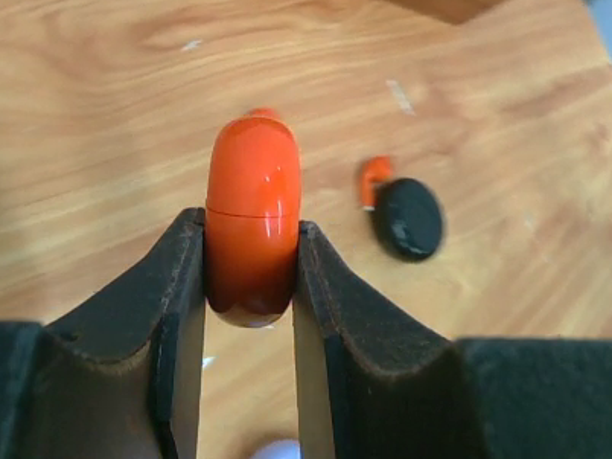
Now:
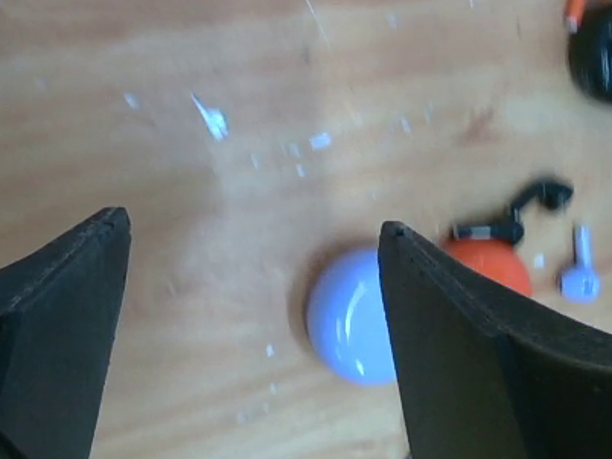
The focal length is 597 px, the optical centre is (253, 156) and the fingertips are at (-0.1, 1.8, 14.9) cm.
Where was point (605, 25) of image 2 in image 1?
[391, 199]
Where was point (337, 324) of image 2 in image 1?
out of view
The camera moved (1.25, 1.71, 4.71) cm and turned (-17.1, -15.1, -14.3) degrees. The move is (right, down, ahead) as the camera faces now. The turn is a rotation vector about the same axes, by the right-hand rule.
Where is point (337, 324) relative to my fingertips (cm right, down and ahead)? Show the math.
Same point in image 1: out of view, so can't triangulate
Depth ≈ 20.7 cm
Right of the camera = (x - centre x) * depth / focal length = (337 - 253) * 20.7 / 597 = 2.9 cm
Down from the camera = (y - centre y) * depth / focal length = (324 - 156) * 20.7 / 597 = 5.8 cm
From the fingertips = (right, down, depth) - fingertips = (2.9, 5.8, 20.7) - (-0.1, 1.8, 14.9) = (3.0, 4.0, 5.8) cm
Between the fingers? no
